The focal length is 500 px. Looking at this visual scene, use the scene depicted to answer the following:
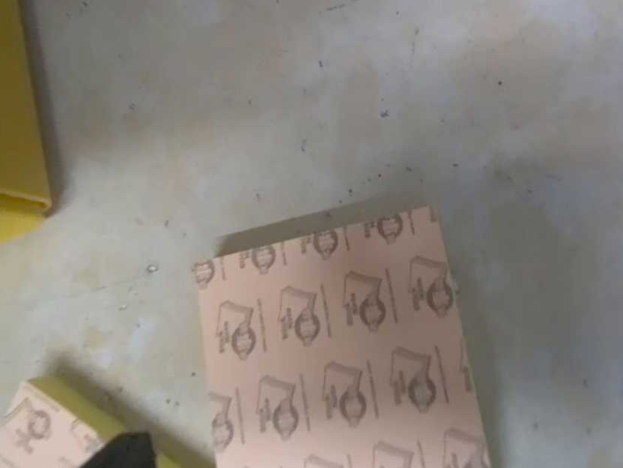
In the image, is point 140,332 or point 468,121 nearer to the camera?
point 468,121

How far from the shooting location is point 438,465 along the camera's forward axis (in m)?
0.14

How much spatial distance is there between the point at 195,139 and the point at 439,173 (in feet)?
0.29

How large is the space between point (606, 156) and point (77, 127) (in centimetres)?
18.7

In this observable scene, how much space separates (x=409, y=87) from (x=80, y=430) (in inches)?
5.76

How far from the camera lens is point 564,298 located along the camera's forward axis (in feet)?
0.47

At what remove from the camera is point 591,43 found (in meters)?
0.14

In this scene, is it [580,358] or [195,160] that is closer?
[580,358]

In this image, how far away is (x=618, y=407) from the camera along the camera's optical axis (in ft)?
0.45

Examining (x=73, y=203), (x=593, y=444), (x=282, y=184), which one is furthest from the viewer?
(x=73, y=203)

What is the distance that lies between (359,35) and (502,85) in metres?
0.05

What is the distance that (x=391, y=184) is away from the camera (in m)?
0.16

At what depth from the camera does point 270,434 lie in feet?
0.50

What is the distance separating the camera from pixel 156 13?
0.20m

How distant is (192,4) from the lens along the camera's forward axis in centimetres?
19.1

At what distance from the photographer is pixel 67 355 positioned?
191 millimetres

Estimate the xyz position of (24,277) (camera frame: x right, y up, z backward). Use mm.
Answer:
(-102, -13, -200)

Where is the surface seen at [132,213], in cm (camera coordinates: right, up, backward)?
(-6.2, 0.8, -18.9)

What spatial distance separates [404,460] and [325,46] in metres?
0.12

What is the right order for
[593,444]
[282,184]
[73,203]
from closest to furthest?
[593,444] < [282,184] < [73,203]

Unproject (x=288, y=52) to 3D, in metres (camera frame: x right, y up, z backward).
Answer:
(-0.007, 0.061, -0.177)
